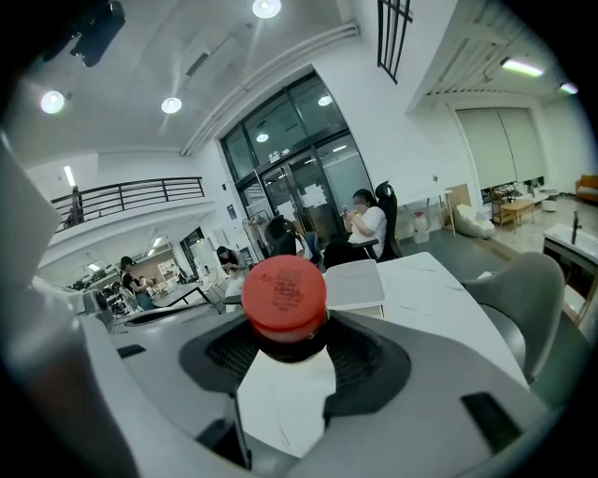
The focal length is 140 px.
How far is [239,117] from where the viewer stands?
3.039 m

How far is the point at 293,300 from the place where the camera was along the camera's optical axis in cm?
9.6

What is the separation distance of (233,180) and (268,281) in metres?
4.599

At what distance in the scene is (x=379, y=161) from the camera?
2.243m

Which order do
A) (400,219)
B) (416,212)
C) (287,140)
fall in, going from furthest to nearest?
1. (287,140)
2. (400,219)
3. (416,212)

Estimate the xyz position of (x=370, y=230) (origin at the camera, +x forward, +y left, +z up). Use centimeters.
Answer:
(118.4, -67.1, 11.2)

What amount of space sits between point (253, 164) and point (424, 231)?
13.704ft

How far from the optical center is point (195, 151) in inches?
147.70

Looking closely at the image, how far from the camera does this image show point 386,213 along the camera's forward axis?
119.5 centimetres

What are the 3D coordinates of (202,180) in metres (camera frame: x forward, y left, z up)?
(4.001, 3.131, 2.074)

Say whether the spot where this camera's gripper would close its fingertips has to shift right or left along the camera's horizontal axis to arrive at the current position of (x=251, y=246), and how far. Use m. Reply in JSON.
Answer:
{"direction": "left", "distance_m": 1.287}

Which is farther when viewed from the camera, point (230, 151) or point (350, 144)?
point (230, 151)

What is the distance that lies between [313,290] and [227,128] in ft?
16.713

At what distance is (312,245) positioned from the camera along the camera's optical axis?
1749 millimetres

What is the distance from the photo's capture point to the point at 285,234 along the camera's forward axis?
84.6 cm

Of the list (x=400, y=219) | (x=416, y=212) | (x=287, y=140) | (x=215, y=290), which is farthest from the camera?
(x=287, y=140)

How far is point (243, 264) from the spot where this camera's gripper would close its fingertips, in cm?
222.9

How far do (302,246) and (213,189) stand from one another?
3.934 metres

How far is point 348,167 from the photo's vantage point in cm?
272.6

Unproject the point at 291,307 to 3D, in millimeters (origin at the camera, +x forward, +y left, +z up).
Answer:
(95, 3, -46)

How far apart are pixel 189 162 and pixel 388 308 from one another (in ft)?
19.072

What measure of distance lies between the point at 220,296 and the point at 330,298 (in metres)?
2.884

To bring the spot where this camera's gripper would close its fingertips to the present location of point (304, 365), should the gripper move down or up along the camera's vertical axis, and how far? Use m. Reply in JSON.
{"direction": "down", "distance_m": 0.251}

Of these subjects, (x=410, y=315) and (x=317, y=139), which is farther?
(x=317, y=139)

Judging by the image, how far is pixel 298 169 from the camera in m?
3.114

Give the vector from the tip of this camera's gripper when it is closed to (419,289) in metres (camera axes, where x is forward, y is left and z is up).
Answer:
(0.244, -0.395, -0.097)

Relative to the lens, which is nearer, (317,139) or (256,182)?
(317,139)
